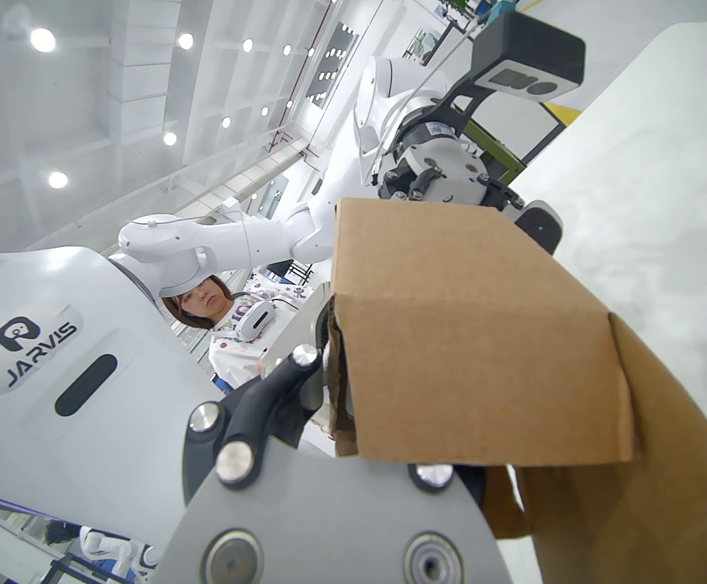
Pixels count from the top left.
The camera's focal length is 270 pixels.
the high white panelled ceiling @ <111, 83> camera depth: 136.3 in
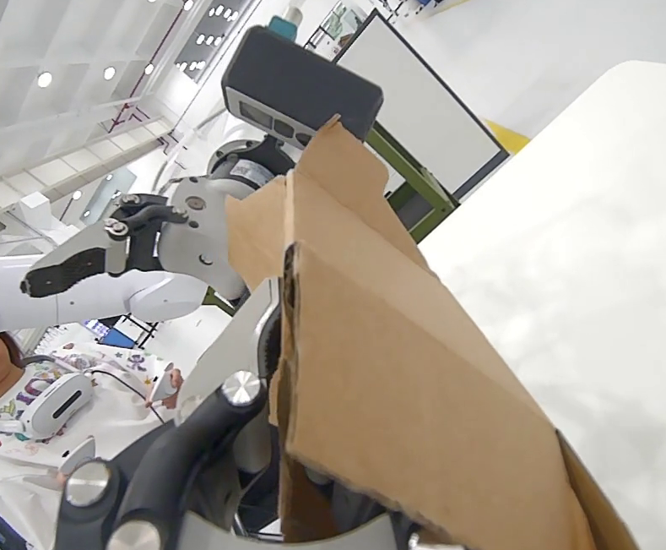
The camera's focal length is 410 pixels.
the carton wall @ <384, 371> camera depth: 2.9 in
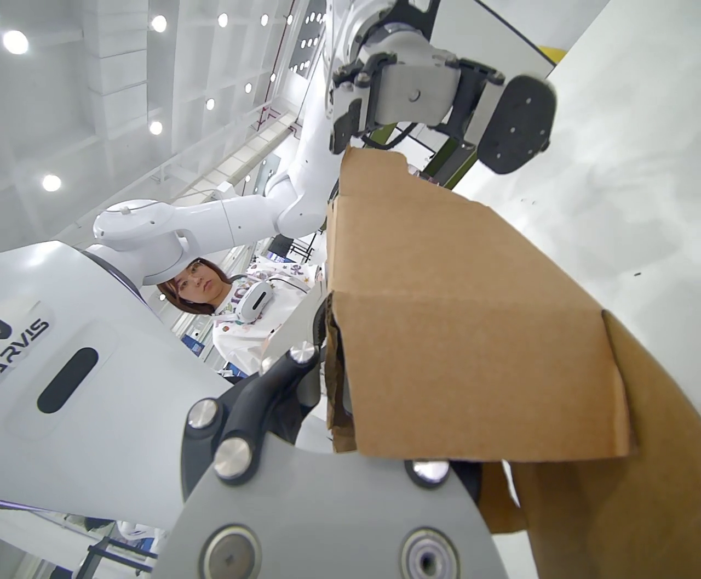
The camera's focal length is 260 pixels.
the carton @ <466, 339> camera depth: 2.6 in
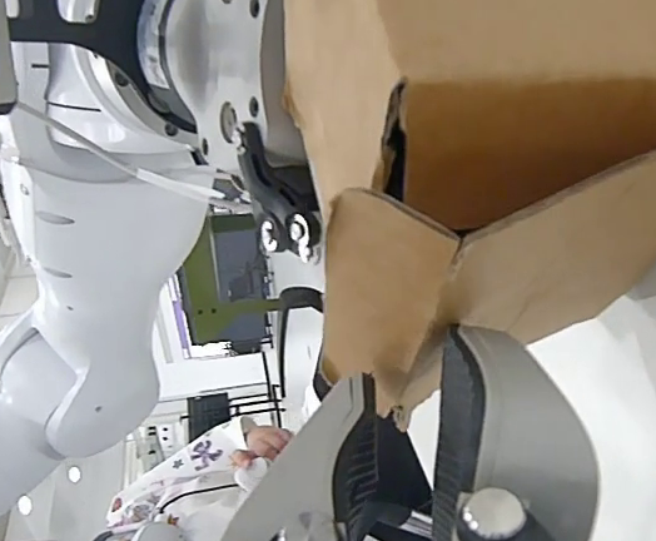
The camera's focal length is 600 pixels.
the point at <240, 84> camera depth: 7.3 in
